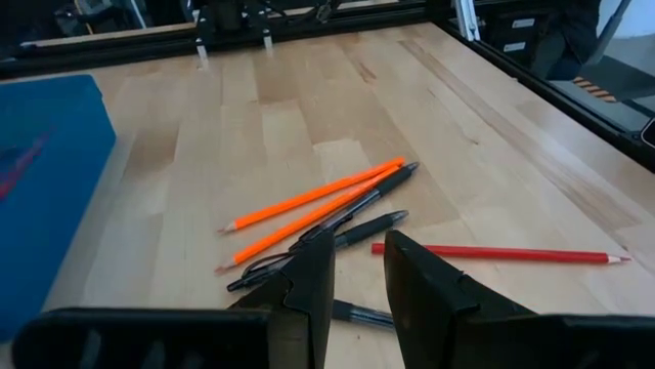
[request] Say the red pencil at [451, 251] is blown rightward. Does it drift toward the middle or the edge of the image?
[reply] the edge
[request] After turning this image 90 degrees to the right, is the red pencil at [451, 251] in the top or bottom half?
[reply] bottom
